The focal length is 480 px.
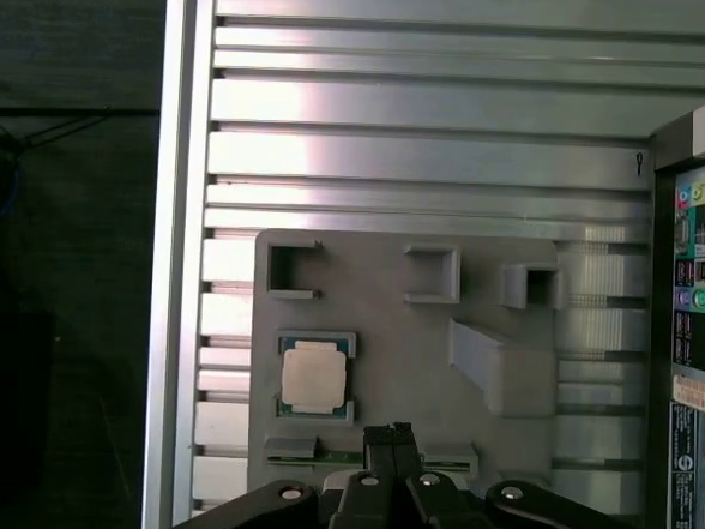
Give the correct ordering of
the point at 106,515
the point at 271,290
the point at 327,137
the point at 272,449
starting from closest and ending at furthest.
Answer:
the point at 271,290 < the point at 272,449 < the point at 327,137 < the point at 106,515

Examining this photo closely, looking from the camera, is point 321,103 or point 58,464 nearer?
point 321,103

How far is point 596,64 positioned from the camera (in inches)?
13.69

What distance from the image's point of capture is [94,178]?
47.56 inches

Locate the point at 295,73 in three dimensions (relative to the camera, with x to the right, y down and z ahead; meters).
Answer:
(-0.042, -0.142, 0.354)

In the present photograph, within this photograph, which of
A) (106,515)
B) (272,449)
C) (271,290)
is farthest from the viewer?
(106,515)

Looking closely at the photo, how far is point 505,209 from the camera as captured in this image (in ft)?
1.144

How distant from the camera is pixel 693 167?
12.09 inches

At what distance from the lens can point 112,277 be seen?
1196mm

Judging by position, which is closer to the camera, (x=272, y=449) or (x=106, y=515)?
(x=272, y=449)

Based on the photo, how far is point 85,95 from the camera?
1.218 metres

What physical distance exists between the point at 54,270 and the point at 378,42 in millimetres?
1160

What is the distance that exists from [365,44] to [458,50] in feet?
0.229

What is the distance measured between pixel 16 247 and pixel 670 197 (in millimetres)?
1389

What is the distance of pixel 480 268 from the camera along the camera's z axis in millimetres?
342

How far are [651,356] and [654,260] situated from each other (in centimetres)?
6.7

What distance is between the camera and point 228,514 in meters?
0.098

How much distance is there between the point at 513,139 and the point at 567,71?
0.215 ft

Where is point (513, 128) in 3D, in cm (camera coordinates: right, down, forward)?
(12.0, -10.0, 34.9)

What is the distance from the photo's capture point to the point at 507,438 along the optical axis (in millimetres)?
340

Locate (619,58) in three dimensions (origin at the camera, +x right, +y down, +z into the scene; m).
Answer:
(0.200, -0.154, 0.347)

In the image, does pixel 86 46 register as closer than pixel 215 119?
No

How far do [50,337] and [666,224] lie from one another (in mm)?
1319
